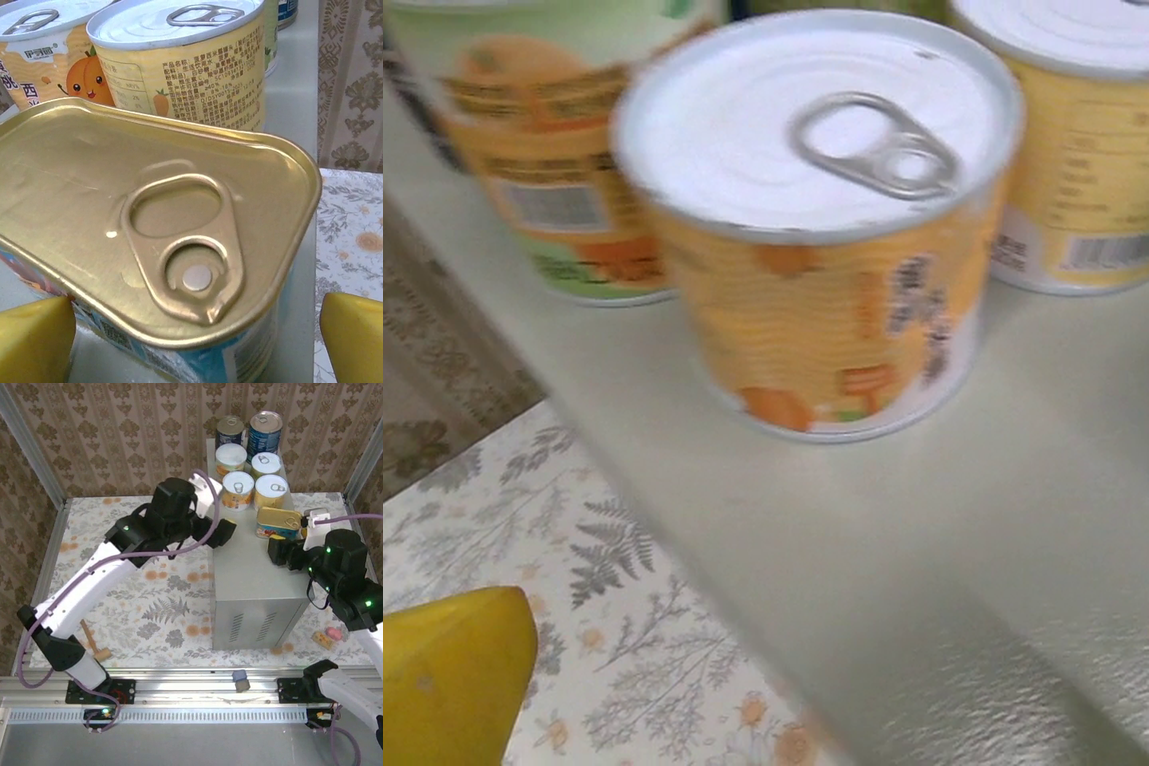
Report the distance the yellow can at column 817, row 240 lies ahead of the fingertips along the gripper's heading. No need to be exact. Answer: ~0.03m
